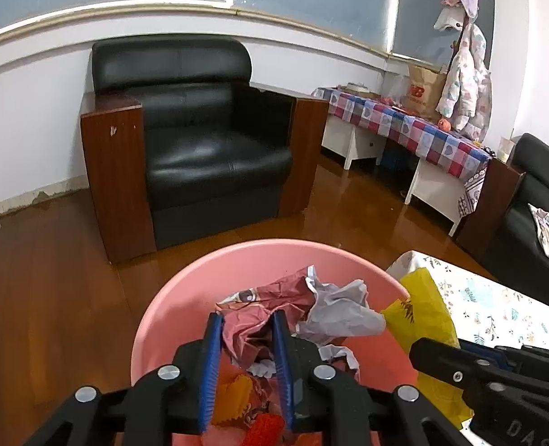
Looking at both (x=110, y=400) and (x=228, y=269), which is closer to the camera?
(x=110, y=400)

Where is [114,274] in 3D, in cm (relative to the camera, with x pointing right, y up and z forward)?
(-54.9, -17.0, 83.2)

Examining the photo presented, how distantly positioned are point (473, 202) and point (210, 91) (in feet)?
4.649

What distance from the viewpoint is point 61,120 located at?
1.019 metres

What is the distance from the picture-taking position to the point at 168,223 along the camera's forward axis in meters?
0.909

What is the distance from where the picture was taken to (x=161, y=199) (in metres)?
0.822

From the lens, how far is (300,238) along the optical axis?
1.168 m

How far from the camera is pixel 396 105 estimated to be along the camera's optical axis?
1.693 metres

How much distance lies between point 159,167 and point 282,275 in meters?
0.680

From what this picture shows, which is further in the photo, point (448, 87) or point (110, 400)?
point (448, 87)

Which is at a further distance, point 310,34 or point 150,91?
point 310,34

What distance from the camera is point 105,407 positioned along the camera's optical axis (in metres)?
0.055

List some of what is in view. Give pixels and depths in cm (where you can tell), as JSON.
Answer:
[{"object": "floral cloth", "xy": [518, 312]}, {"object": "pink plastic bin", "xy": [175, 293], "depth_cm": 19.2}, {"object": "yellow plastic bag", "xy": [422, 307], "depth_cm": 14.0}, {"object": "black leather armchair", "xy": [198, 145], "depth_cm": 96.1}, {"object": "checked cloth", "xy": [414, 131], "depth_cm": 141.0}]

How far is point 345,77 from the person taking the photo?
6.427ft

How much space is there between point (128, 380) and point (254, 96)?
1.161 m

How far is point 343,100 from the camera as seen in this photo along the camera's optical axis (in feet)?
5.727

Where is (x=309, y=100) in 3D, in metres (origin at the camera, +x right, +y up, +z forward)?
(0.138, 0.463, 0.975)

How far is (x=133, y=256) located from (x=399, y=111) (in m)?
1.658
